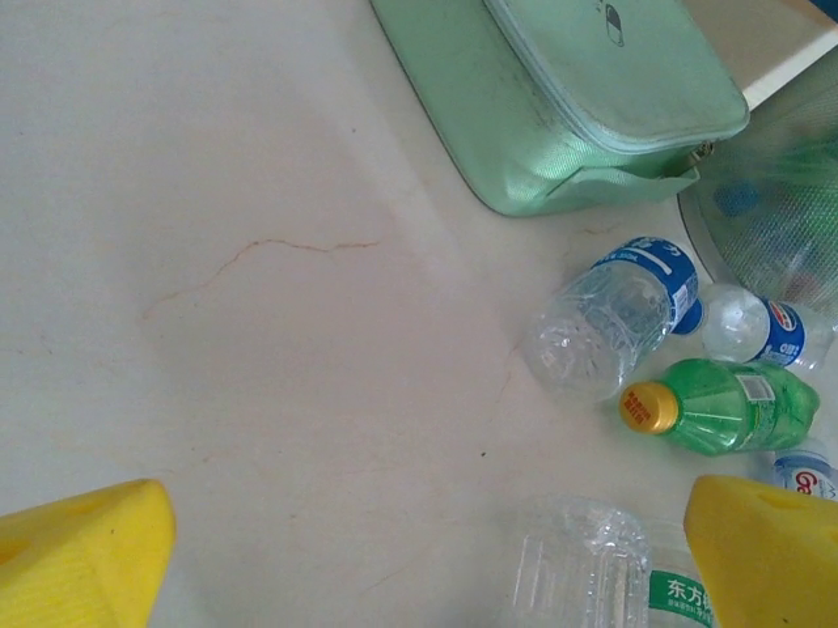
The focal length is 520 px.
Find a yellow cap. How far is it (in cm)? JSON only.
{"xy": [648, 407], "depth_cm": 29.2}
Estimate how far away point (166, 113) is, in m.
0.256
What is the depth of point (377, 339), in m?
0.266
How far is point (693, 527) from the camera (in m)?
0.093
